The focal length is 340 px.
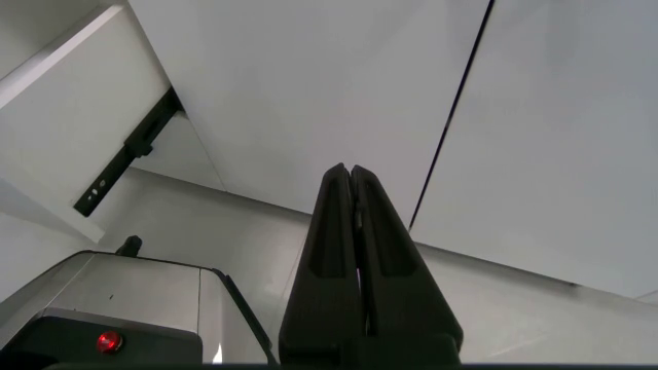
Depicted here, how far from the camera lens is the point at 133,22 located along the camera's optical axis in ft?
1.322

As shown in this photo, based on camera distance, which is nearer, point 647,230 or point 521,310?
point 647,230

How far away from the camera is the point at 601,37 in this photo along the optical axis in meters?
0.246

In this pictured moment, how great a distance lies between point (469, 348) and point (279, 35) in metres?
0.580

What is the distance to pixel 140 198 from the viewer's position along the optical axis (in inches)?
30.97

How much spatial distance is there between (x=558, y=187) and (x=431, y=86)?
0.194 m

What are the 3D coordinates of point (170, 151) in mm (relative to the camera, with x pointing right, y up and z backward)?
(-288, 60, -613)

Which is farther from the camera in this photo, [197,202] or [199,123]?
[197,202]

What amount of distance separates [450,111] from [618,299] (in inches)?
22.14

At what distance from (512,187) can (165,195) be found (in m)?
0.717

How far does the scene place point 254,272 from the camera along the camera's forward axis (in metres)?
0.674

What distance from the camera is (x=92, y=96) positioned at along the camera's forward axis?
380 millimetres

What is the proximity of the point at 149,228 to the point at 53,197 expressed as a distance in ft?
1.296

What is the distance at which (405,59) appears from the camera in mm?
311

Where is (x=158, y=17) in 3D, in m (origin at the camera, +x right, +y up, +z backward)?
(-0.188, 0.186, -0.371)

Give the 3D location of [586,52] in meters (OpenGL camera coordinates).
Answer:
(0.200, 0.102, -0.257)

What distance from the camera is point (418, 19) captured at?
0.912ft

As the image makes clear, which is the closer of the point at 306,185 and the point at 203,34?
the point at 203,34

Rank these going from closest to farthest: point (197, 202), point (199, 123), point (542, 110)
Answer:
point (542, 110) < point (199, 123) < point (197, 202)

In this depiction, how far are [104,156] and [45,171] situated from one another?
0.067 metres

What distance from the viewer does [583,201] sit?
1.253ft

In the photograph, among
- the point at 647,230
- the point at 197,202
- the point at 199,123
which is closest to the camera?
the point at 647,230

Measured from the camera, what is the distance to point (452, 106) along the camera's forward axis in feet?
1.102
